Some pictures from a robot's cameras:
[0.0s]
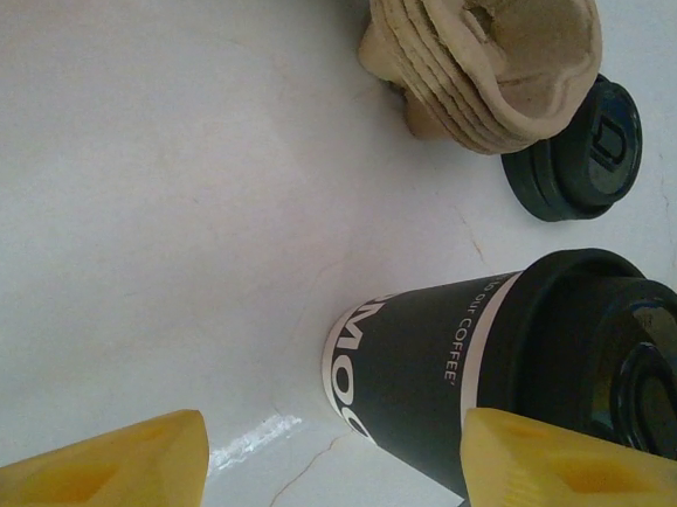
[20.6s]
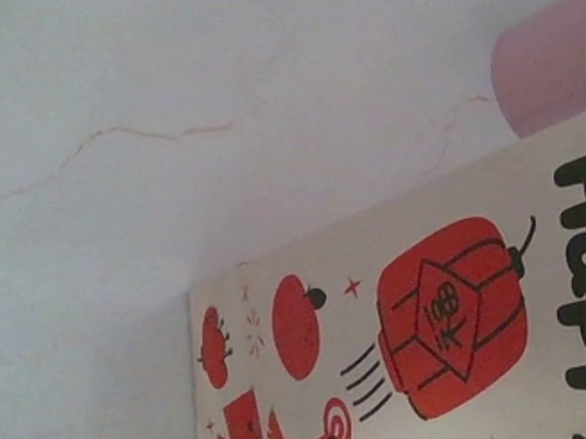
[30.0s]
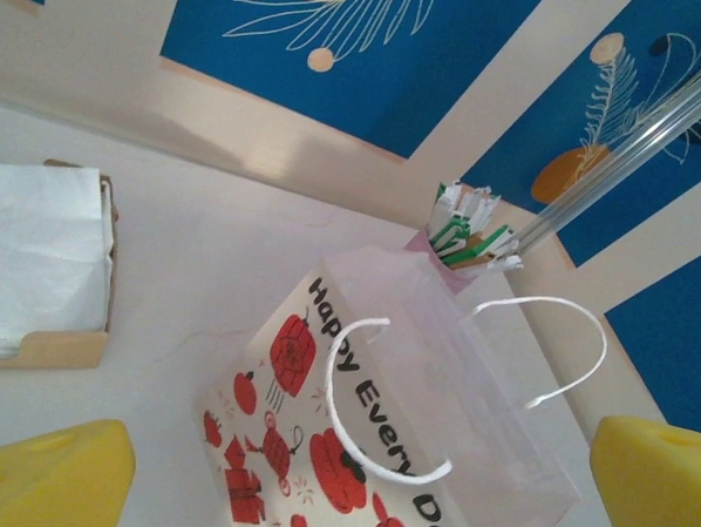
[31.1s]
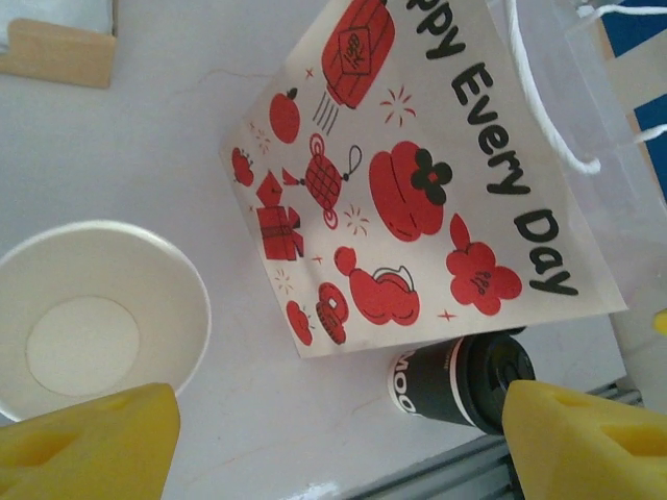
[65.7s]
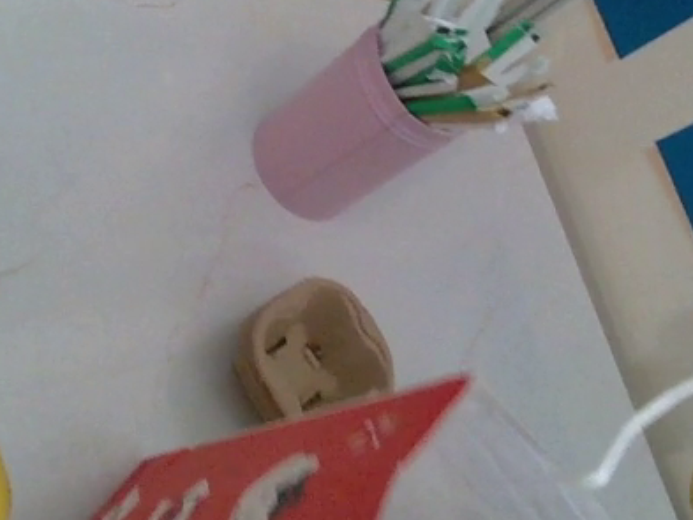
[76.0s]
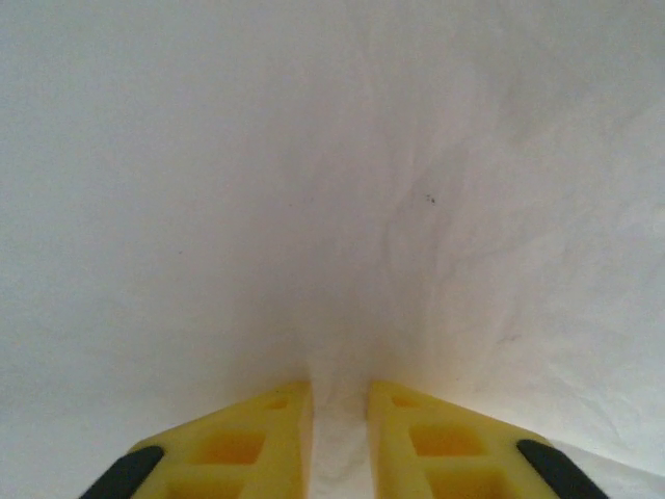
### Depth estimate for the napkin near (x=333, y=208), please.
0.078 m

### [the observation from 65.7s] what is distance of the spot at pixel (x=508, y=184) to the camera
0.807 m

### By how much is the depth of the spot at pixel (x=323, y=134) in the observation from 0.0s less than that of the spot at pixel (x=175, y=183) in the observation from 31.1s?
0.131 m

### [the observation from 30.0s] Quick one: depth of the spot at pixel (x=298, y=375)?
0.328 m

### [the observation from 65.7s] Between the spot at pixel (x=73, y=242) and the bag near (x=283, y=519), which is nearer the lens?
the bag near (x=283, y=519)

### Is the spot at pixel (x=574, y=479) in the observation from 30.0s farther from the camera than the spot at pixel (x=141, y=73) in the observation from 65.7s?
yes

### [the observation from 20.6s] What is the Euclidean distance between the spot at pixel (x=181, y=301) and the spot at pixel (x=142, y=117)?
0.096 m

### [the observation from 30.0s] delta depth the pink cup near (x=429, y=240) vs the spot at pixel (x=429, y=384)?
0.231 m

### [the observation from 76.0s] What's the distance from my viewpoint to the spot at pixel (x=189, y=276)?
0.083 m

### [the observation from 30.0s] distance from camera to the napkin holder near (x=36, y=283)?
0.431 m

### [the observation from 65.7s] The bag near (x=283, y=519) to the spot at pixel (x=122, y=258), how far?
0.282 m

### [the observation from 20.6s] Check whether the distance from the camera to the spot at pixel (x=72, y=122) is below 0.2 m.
no

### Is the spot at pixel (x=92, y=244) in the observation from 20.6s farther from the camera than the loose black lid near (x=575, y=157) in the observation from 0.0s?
yes

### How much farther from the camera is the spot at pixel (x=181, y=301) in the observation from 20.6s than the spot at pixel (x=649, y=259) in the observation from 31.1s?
0.079 m

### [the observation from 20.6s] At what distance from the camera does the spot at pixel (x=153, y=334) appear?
0.342 m

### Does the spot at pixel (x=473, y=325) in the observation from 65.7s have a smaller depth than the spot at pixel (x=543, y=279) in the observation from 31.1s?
no

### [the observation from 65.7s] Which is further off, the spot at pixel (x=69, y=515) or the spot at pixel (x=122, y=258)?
the spot at pixel (x=122, y=258)

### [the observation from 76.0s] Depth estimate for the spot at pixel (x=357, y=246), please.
0.080 m

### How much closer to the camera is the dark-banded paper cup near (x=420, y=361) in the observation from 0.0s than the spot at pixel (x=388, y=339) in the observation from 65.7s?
0.459 m

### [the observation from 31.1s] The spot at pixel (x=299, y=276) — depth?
0.337 m

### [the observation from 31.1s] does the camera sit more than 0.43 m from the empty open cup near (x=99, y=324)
no

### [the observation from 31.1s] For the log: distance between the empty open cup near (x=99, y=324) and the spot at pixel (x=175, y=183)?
0.132 m

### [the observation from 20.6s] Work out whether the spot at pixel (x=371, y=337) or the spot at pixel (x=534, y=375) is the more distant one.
the spot at pixel (x=371, y=337)

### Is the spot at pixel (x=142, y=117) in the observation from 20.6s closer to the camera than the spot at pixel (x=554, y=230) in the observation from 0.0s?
no

